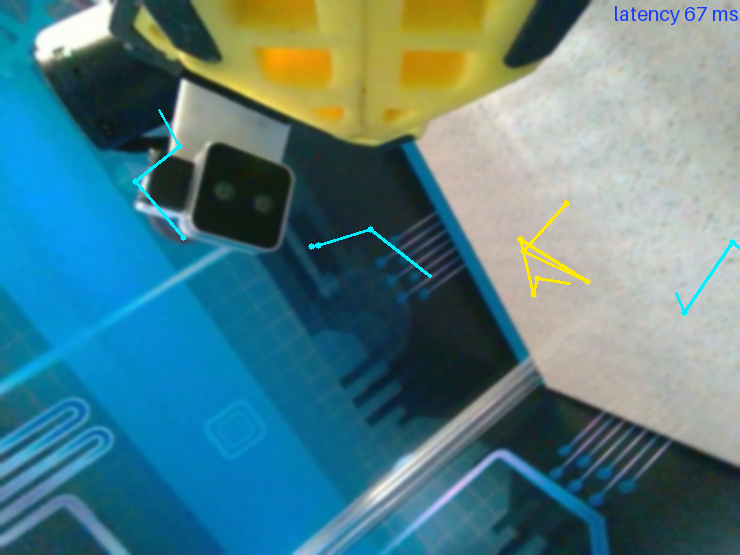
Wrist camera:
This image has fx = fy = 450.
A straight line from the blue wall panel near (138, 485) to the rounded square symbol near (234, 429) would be 155 mm long.
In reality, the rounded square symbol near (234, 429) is 76 mm wide.
